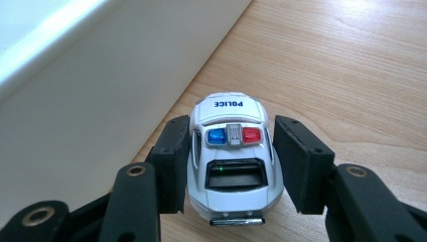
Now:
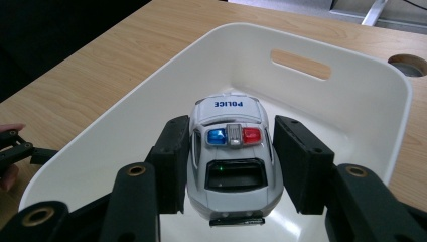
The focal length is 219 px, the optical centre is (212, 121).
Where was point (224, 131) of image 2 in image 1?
moved
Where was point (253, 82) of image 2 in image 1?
out of view
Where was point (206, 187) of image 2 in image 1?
moved
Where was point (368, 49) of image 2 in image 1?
out of view
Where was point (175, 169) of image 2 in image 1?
on the gripper
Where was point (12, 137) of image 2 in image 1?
moved
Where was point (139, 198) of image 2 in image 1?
on the gripper
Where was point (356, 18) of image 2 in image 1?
out of view
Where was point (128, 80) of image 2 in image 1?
out of view
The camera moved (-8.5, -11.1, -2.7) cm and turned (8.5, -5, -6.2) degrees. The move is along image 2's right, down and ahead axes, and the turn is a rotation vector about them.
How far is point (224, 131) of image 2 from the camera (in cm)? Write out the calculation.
Same point in image 1: it moved, so can't triangulate
Depth by eye ≈ 8.1 cm
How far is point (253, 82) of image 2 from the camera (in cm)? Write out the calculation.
Same point in image 1: out of view, so can't triangulate
Depth by eye ≈ 30.1 cm
